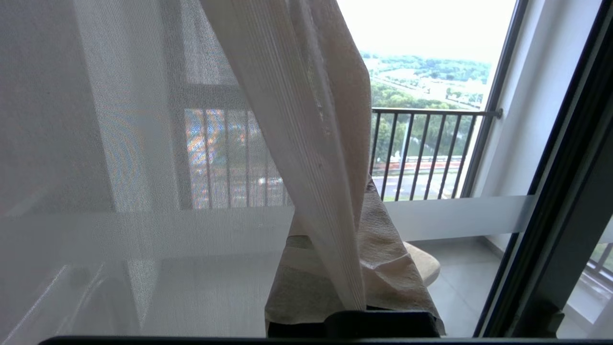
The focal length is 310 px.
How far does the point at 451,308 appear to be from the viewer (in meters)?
1.851
